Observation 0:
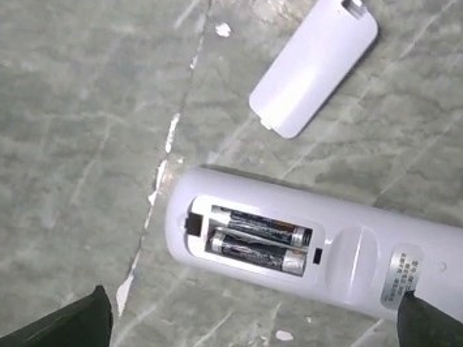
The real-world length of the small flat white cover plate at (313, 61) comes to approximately 6.3 centimeters.
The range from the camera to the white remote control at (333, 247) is 21.1 centimeters.
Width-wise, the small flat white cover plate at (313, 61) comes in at 2.7 centimeters.
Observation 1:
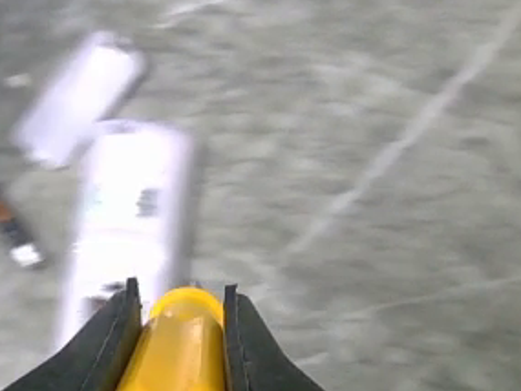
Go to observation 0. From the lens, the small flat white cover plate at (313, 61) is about 21.1 centimeters away.
